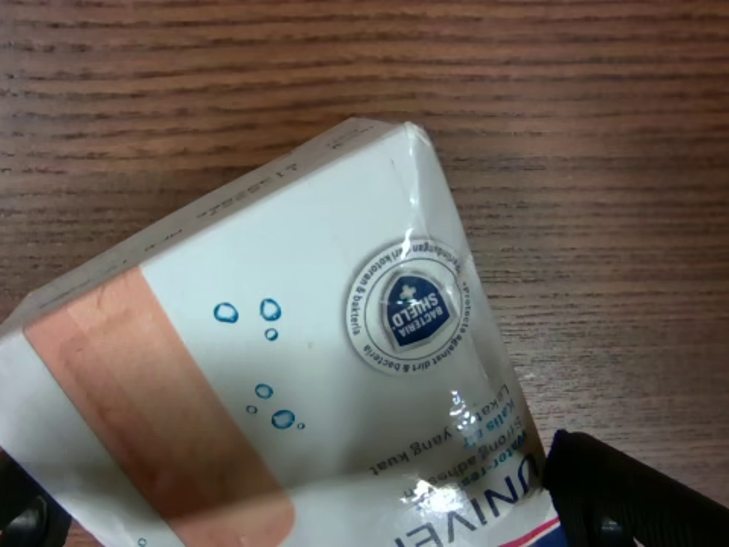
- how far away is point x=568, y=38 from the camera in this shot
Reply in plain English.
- Relative to the camera, point x=568, y=38 sits at a depth of 10.8 cm.
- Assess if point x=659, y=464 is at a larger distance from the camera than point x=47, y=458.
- Yes.
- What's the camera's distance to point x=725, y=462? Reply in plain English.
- Relative to the camera, point x=725, y=462 sits at a depth of 15.8 cm.
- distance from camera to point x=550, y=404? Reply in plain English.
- The camera is separated from point x=550, y=404 by 14.0 cm.
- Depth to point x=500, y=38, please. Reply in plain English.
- The camera is separated from point x=500, y=38 by 10.6 cm.
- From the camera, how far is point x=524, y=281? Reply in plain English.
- From the lens, point x=524, y=281 is about 12.6 cm away.
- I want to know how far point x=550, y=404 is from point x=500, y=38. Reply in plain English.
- The actual distance between point x=550, y=404 and point x=500, y=38 is close to 9.5 cm.
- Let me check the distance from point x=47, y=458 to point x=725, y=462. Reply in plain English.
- The straight-line distance between point x=47, y=458 and point x=725, y=462 is 18.3 cm.
